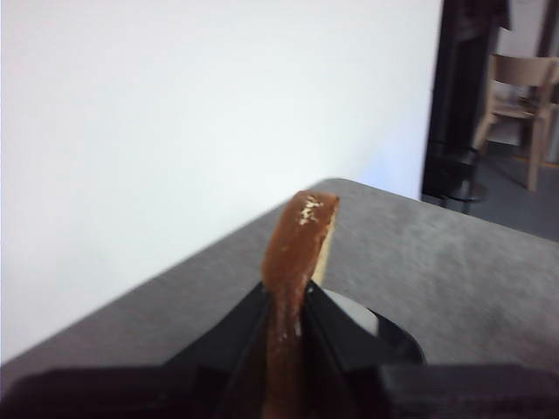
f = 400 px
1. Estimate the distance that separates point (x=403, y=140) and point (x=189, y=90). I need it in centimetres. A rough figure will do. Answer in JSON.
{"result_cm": 91}
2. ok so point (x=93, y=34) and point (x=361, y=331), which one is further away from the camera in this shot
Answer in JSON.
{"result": "point (x=93, y=34)"}
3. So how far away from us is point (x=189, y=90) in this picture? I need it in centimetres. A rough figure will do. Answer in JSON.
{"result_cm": 65}
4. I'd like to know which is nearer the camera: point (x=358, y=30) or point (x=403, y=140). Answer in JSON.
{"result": "point (x=358, y=30)"}
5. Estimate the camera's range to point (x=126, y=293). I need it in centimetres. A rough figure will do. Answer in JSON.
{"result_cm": 68}
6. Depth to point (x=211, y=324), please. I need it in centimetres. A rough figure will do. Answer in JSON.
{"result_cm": 61}
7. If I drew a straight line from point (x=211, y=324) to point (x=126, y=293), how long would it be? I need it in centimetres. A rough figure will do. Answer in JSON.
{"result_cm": 18}
